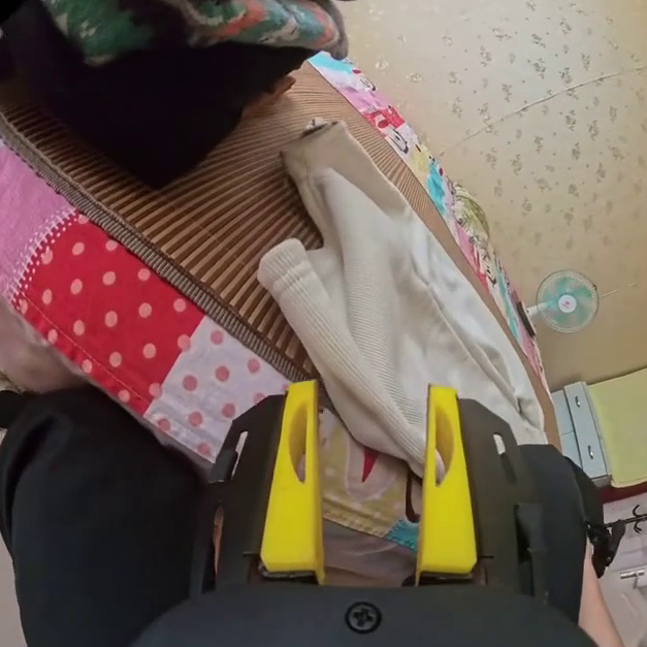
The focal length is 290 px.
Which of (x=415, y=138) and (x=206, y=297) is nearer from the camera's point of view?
(x=206, y=297)

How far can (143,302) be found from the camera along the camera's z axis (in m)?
0.169

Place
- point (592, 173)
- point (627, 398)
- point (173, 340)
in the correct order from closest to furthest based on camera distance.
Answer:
point (173, 340) < point (592, 173) < point (627, 398)

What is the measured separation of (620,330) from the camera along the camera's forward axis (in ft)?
4.924

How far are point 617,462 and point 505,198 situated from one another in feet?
6.968

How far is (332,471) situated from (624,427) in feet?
8.999

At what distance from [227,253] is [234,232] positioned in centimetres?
2.6

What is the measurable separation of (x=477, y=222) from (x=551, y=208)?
2.019 feet

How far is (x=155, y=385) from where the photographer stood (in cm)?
16.6

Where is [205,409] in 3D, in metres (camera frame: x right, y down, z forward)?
(-0.078, 0.052, 0.177)

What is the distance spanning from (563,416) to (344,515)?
2604 mm

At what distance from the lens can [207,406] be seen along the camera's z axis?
0.583 ft

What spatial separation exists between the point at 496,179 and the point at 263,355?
5.775 ft

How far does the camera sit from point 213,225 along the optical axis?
225mm

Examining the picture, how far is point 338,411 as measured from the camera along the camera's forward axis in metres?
0.215

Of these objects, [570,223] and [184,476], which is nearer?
[184,476]

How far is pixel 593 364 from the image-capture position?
5.788ft

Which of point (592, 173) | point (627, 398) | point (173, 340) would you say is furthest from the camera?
point (627, 398)

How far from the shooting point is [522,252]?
5.077 ft

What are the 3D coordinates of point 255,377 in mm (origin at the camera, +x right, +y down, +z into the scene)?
(-47, 35, 196)

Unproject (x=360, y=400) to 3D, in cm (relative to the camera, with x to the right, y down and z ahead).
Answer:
(2.7, 5.6, 20.6)

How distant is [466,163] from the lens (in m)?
1.392

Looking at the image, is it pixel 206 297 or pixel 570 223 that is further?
pixel 570 223
